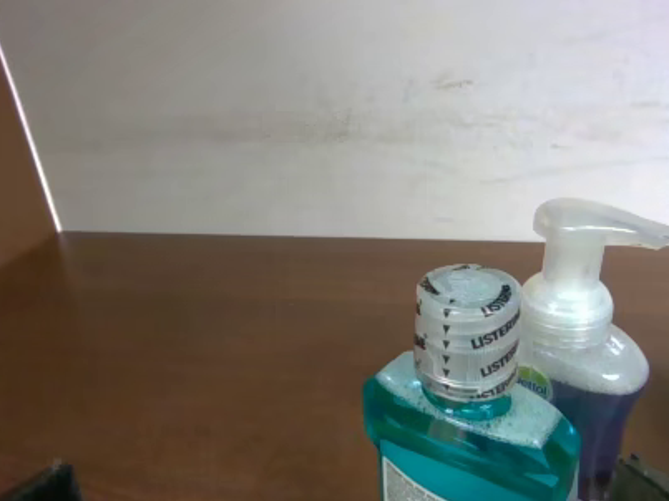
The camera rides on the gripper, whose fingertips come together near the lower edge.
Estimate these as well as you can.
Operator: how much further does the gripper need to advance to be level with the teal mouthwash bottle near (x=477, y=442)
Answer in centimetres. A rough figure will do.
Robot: 6
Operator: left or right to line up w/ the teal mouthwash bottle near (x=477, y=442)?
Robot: right
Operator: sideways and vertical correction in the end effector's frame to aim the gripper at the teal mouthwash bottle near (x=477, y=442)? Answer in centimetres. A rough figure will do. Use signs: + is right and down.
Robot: [4, 4]
